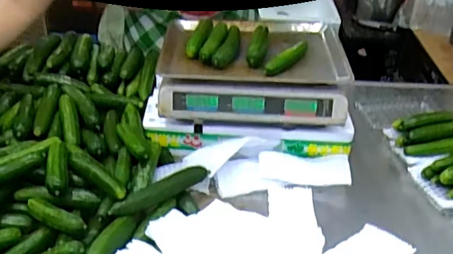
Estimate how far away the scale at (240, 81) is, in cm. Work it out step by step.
Edges: (155, 71), (353, 74)
True size ≈ 39.7 cm
Apparent size = √((353 - 155)² + (74 - 71)²) = 198 px
Focal length ≈ 480 px
Distance = focal length × true size / apparent size = 480 × 39.7 / 198 = 96.2 cm
